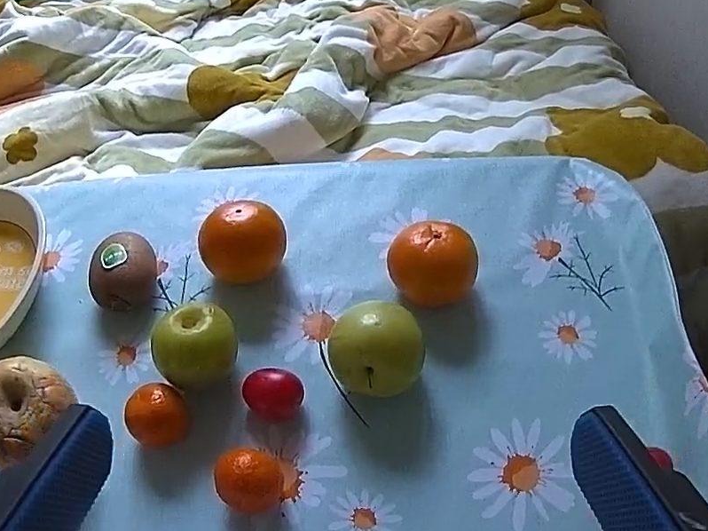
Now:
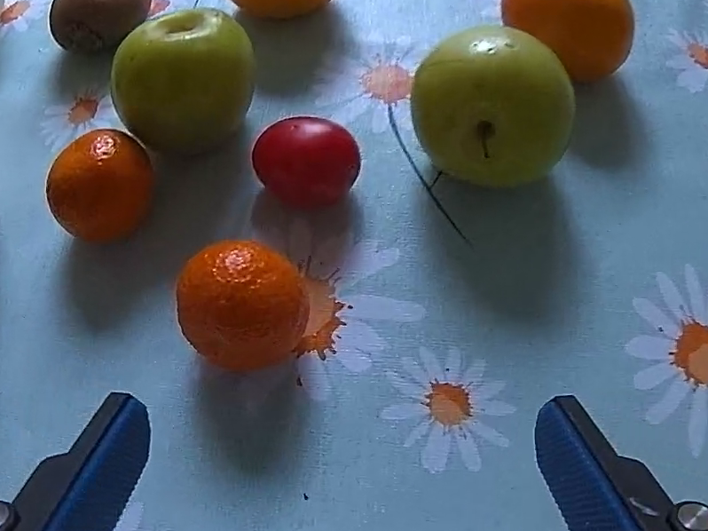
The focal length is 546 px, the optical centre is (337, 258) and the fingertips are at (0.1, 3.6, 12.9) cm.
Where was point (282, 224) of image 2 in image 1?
[263, 430]
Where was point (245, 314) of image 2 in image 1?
[252, 487]
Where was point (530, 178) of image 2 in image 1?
[401, 389]
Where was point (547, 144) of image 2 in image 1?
[409, 370]
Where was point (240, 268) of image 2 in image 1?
[247, 465]
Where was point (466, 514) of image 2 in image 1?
out of view
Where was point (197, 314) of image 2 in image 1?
[227, 488]
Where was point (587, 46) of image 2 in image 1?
[443, 286]
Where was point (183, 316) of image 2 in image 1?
[219, 489]
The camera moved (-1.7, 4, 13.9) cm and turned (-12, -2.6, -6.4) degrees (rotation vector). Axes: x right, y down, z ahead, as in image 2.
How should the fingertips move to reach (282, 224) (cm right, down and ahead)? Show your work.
Same point in image 1: (263, 430)
Lens distortion: too large to triangulate
Depth by eye ≈ 17.9 cm
Right of the camera = (x - centre x) * depth / focal length = (282 - 337) * 17.9 / 546 = -1.8 cm
Down from the camera = (y - centre y) * depth / focal length = (224 - 258) * 17.9 / 546 = -1.1 cm
From the fingertips = (right, down, depth) - fingertips = (-1.8, -1.1, 17.9) - (0.1, 3.6, 12.9) = (-1.9, -4.7, 5.0) cm
If I closed now, would that point be between the fingertips? no
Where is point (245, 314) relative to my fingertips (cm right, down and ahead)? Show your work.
Same point in image 1: (252, 487)
Lens distortion: too large to triangulate
Depth by eye ≈ 13.3 cm
Right of the camera = (x - centre x) * depth / focal length = (245 - 337) * 13.3 / 546 = -2.2 cm
Down from the camera = (y - centre y) * depth / focal length = (314 - 258) * 13.3 / 546 = 1.4 cm
From the fingertips = (right, down, depth) - fingertips = (-2.2, 1.4, 13.3) - (0.1, 3.6, 12.9) = (-2.3, -2.2, 0.4) cm
If I closed now, would that point be between the fingertips? no
